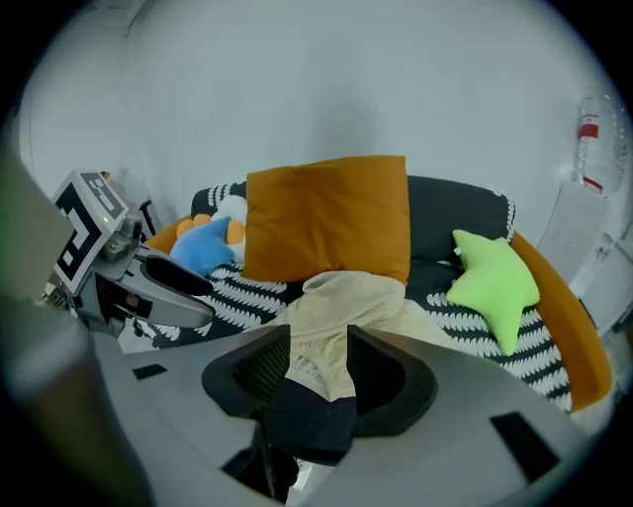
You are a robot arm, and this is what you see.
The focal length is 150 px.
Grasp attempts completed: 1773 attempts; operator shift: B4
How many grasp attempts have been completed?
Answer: 1773 grasp attempts have been completed.
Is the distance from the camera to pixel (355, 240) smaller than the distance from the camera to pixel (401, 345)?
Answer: no
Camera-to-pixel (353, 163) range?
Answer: 346 mm
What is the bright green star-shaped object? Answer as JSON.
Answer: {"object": "cushion"}
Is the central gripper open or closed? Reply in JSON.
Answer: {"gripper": "open"}
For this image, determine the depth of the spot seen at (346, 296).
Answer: 338 mm
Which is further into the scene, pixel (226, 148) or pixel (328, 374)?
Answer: pixel (226, 148)
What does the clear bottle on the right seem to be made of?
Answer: Clear plastic.
